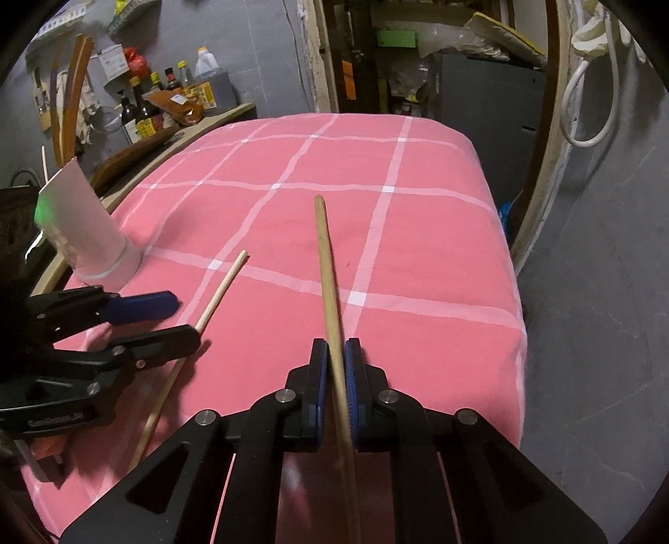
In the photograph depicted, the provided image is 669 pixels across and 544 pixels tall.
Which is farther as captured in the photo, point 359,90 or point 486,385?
point 359,90

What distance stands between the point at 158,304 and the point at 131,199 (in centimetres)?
26.5

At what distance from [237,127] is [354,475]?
0.497m

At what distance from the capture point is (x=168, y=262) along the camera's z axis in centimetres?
19.3

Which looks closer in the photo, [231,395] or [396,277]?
[231,395]

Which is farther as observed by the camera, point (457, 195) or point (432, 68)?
point (432, 68)

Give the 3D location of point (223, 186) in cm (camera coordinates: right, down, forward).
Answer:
(-11.8, -10.1, 25.0)

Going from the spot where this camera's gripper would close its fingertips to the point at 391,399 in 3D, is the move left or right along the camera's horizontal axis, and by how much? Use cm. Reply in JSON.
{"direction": "right", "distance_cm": 1.9}

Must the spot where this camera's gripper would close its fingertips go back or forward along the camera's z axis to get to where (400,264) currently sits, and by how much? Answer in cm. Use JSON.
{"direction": "forward", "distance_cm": 2.8}

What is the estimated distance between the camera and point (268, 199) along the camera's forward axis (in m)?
0.221

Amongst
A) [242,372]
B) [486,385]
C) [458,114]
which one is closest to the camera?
[486,385]

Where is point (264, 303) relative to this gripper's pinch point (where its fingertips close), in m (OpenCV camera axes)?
(-0.042, -0.022, 0.023)

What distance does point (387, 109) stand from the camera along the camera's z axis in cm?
141.0

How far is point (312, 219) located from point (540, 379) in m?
0.896

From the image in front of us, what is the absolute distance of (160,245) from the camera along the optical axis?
0.692 ft

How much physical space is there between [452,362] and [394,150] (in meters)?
0.219

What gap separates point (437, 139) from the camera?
253mm

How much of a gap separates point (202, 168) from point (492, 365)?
14.47 inches

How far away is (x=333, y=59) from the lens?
0.555 meters

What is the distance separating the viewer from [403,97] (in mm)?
1448

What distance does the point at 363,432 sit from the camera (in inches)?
2.68

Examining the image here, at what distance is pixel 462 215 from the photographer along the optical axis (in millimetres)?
174

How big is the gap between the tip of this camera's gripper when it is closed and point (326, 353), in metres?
0.021

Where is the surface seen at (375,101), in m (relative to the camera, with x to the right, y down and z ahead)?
(0.252, -1.033, 1.220)

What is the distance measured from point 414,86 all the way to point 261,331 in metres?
1.963

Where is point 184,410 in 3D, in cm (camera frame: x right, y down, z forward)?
(-8.2, 7.2, 11.2)

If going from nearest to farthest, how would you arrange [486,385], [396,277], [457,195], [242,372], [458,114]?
[486,385], [242,372], [396,277], [457,195], [458,114]
